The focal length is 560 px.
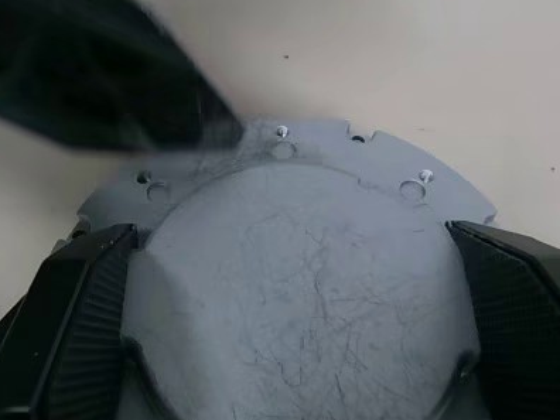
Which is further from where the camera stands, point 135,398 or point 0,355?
point 135,398

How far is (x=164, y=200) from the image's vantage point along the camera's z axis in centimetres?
10.3

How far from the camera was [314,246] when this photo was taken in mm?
95

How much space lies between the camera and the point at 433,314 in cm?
9.0

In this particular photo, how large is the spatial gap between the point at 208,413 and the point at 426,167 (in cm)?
6.3

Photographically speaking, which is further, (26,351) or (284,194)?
(284,194)

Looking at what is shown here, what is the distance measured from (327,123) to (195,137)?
2.8 centimetres

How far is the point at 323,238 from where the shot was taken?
0.10 meters

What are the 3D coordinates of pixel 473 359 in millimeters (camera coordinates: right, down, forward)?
(29, 22, 88)

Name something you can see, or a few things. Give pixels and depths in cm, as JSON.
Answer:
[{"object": "lid", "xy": [296, 324], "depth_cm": 8.7}]

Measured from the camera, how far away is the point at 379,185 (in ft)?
0.35

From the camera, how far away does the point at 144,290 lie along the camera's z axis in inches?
3.47

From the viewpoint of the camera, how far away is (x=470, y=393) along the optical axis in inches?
3.45

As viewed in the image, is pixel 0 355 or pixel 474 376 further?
pixel 474 376

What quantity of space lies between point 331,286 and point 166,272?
0.03m

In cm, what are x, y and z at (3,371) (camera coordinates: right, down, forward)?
(-3.0, 1.8, 5.8)

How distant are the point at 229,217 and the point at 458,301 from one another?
0.04 m

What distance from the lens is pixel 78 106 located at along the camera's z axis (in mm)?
90
